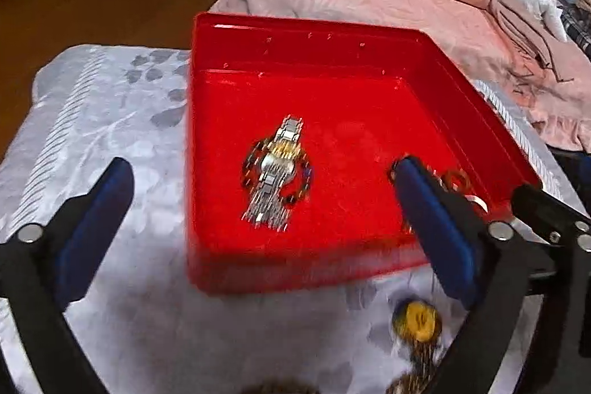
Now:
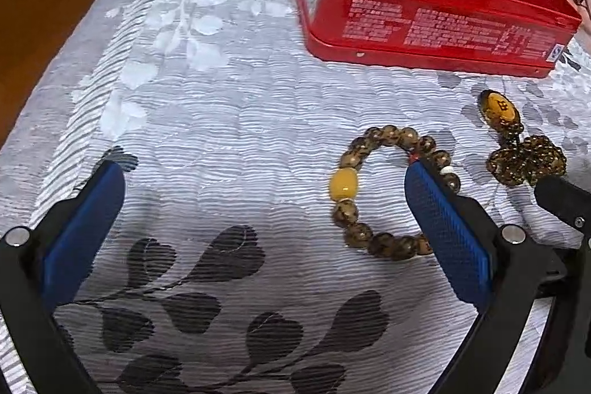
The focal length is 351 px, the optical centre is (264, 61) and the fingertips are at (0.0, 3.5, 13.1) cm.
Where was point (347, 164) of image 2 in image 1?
out of view
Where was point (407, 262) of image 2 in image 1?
out of view
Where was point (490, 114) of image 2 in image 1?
[405, 330]
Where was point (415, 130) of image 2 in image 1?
[299, 384]
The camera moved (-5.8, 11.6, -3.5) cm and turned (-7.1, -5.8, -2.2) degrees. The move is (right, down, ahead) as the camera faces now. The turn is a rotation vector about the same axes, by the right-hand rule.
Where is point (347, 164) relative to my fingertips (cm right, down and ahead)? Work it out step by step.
Match in image 1: out of view, so can't triangulate
Estimated depth ≈ 15.7 cm
Right of the camera ≈ 3.9 cm
Down from the camera ≈ 4.9 cm
Offset = (right, down, depth) − fingertips = (3.9, 4.9, 15.7) − (0.0, 3.5, 13.1) = (3.9, 1.4, 2.6) cm
Would closing now pinch that exact spot? no
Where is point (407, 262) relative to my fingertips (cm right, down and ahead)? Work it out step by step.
Match in image 1: out of view, so can't triangulate
Estimated depth ≈ 12.8 cm
Right of the camera ≈ 6.4 cm
Down from the camera ≈ 8.9 cm
Offset = (right, down, depth) − fingertips = (6.4, 8.9, 12.8) − (0.0, 3.5, 13.1) = (6.4, 5.4, -0.3) cm
Would closing now pinch that exact spot? no
